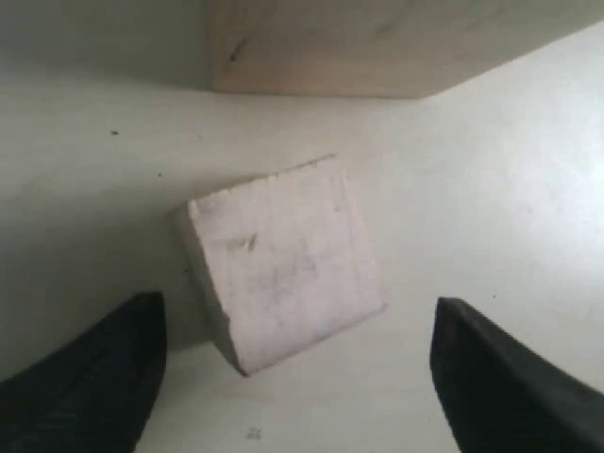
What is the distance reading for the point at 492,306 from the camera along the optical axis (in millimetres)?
175

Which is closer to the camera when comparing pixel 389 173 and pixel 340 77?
pixel 340 77

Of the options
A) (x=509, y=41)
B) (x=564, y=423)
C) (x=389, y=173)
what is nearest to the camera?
(x=564, y=423)

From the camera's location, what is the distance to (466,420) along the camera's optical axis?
0.328 feet

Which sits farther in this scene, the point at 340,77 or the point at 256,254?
the point at 340,77

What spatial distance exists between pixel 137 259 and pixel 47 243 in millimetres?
22

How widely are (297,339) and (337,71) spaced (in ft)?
0.242

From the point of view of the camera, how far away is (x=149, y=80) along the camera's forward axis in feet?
0.441

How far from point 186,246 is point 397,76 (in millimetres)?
80

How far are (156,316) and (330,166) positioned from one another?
0.054 meters

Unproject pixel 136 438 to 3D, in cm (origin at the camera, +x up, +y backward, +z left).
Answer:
(-5.1, -10.2, 3.6)

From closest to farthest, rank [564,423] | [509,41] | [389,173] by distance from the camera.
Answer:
[564,423], [509,41], [389,173]

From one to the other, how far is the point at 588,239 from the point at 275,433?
0.150 metres

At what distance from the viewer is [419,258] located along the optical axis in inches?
6.48

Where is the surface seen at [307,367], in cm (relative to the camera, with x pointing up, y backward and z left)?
(-5.1, -14.6, -0.2)

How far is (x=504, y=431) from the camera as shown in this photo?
8.4 cm

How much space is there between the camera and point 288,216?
0.104m

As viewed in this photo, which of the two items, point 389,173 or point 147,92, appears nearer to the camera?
point 147,92

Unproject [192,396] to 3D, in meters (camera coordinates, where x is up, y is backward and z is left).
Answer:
(-0.054, -0.133, 0.031)

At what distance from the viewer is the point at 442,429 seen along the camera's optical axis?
0.163m

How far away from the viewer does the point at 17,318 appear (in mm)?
118

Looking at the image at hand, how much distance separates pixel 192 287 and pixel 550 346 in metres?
0.143

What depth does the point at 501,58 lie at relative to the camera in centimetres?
13.1
